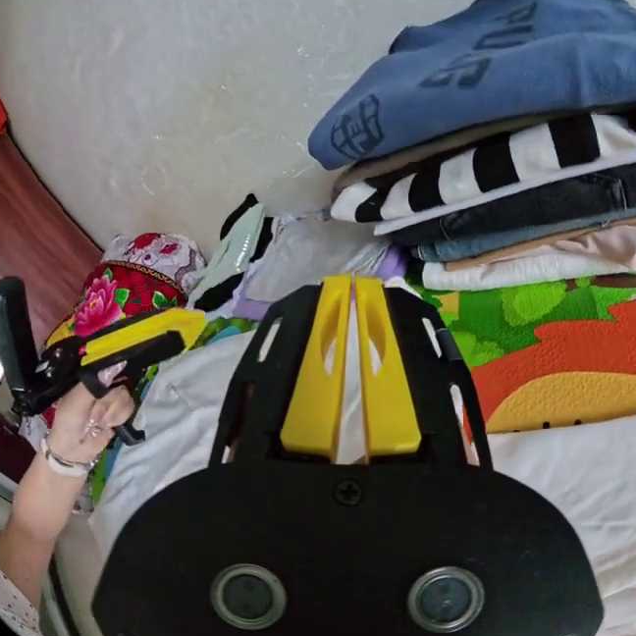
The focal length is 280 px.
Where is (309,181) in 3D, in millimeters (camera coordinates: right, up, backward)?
(-28, 359, -670)

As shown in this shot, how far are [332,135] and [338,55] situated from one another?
0.345 meters

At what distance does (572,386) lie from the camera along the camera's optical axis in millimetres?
169

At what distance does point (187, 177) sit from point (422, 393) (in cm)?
96.8

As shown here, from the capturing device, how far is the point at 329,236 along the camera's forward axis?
52.9 cm

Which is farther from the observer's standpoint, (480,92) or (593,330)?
(593,330)

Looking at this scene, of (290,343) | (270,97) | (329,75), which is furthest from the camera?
(270,97)

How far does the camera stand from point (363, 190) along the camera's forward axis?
0.299 m

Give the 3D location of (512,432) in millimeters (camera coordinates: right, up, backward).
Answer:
(160, -103, -188)

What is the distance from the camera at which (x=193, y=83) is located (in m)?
0.507

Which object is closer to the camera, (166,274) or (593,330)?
(593,330)

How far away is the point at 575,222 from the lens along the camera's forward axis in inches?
6.83

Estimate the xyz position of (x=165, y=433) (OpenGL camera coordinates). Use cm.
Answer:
(-30.4, -23.3, -48.6)

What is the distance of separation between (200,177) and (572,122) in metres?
0.919

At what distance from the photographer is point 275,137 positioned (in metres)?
0.591

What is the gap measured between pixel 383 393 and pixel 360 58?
610mm

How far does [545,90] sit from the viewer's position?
0.332ft

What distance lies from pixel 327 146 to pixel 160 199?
92.1 centimetres

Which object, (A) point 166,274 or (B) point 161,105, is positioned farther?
(A) point 166,274

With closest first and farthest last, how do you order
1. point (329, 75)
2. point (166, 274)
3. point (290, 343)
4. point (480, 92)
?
point (290, 343)
point (480, 92)
point (329, 75)
point (166, 274)

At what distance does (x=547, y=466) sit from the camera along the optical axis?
0.143 meters

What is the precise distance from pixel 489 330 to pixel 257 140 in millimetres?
682

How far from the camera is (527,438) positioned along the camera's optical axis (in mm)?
168
